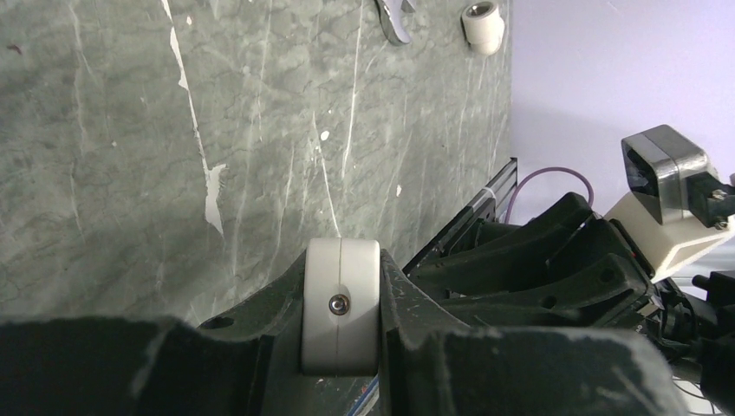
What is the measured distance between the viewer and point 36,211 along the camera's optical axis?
4.54 inches

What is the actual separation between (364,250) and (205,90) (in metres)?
0.108

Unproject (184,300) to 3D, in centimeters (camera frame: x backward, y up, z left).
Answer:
(-16.0, -3.9, 7.9)

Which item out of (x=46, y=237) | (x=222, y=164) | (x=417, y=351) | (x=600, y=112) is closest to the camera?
(x=417, y=351)

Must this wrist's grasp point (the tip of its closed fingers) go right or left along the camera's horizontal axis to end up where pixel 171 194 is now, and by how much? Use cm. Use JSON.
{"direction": "left", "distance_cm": 7.3}

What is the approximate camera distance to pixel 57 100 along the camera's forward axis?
0.383 ft

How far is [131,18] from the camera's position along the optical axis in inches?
5.21

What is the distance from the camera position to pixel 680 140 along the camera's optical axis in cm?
18.9

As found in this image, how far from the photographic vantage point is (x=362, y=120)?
0.263 meters

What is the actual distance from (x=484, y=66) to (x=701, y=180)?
1.166ft

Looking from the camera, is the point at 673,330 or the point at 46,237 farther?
the point at 673,330

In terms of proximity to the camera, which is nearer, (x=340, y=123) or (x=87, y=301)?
(x=87, y=301)

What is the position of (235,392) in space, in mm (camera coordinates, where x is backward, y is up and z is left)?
(-56, -28, 20)

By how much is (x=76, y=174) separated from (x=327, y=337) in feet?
0.331

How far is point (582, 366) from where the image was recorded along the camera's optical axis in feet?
0.106

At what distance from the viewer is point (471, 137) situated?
0.474m

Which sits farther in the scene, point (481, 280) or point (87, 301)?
point (481, 280)

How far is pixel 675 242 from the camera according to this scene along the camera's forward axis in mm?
188

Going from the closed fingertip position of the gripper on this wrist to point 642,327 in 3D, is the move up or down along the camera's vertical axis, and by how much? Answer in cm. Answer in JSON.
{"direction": "down", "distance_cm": 4.8}

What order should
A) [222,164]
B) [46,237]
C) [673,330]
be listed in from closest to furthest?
[46,237]
[222,164]
[673,330]

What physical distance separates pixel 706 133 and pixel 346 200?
58.7 cm

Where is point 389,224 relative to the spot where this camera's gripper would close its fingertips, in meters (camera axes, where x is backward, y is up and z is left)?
(-0.161, 0.006, -0.025)

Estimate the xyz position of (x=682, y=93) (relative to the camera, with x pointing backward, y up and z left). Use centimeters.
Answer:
(-53.3, 16.9, -45.5)

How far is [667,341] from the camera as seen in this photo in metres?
0.221

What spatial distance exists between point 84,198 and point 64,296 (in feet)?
0.109

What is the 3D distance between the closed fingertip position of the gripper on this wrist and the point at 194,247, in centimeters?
7.0

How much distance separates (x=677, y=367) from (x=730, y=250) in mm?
269
